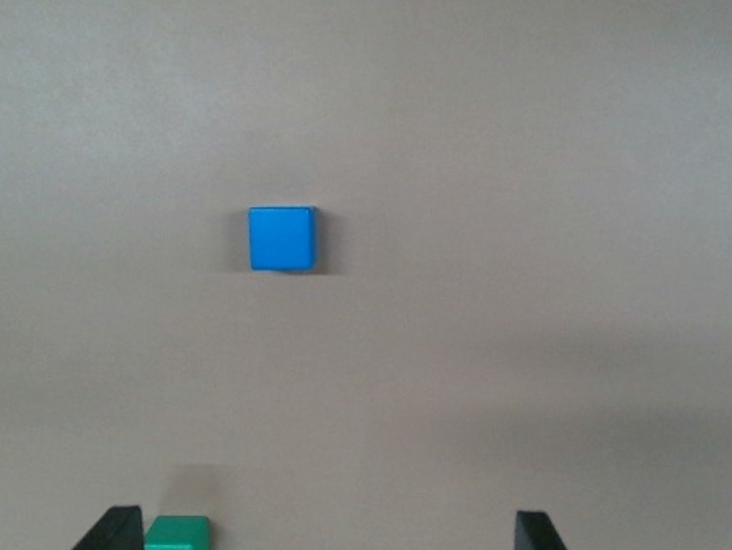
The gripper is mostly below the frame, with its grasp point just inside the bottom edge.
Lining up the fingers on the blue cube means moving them 6 centimetres to the left and 7 centimetres up.
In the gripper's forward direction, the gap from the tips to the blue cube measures 35 centimetres.
